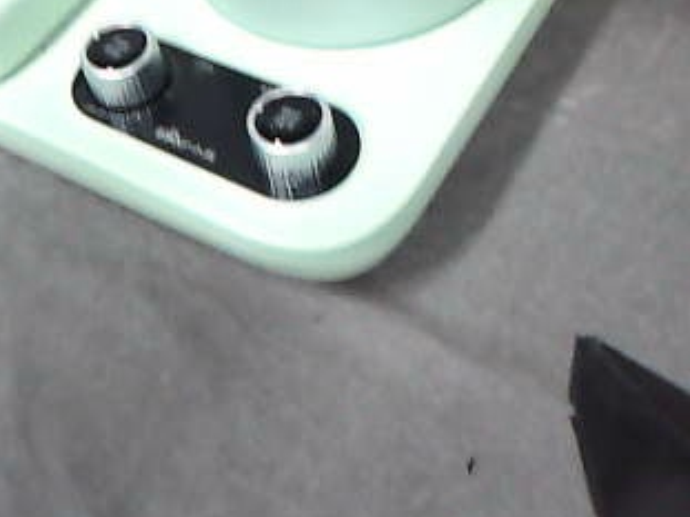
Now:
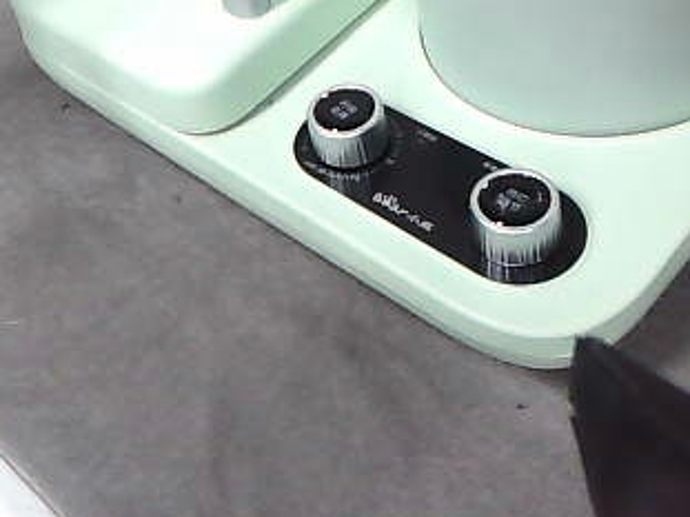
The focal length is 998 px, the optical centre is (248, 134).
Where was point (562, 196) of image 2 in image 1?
[333, 110]
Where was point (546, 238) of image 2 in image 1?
[323, 153]
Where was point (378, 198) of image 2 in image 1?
[160, 134]
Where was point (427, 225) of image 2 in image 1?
[210, 155]
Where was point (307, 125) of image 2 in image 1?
[82, 68]
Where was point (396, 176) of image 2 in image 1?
[175, 109]
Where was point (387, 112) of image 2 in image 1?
[160, 46]
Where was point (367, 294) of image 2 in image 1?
[163, 232]
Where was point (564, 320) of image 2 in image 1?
[347, 230]
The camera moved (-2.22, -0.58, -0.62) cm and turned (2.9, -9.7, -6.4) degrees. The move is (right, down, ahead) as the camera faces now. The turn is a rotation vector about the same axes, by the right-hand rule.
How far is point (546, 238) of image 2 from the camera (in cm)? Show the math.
Match in image 1: (323, 153)
Lens distortion: small
Corrected for the turn = (323, 153) rotated by (-2.9, 9.7, 6.4) degrees = (491, 223)
Parallax in x = 491 − 546 = -55 px
Pixels from centre = 491 − 248 = 243 px
Depth = (focal length × move right − pixels from centre × move ahead) ÷ parallax = (998 × (-2.22) − 243 × (-0.62)) ÷ (-55) = (-2215.56 − (-150.66)) ÷ (-55) = -2064.9 ÷ (-55) = 37.5 cm
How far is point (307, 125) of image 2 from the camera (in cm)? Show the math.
Match in image 1: (82, 68)
Lens distortion: small
Corrected for the turn = (82, 68) rotated by (-2.9, 9.7, 6.4) degrees = (258, 111)
Parallax in x = 258 − 307 = -49 px
Pixels from centre = 258 − 248 = 10 px
Depth = (focal length × move right − pixels from centre × move ahead) ÷ parallax = (998 × (-2.22) − 10 × (-0.62)) ÷ (-49) = (-2215.56 − (-6.2)) ÷ (-49) = -2209.36 ÷ (-49) = 45.1 cm
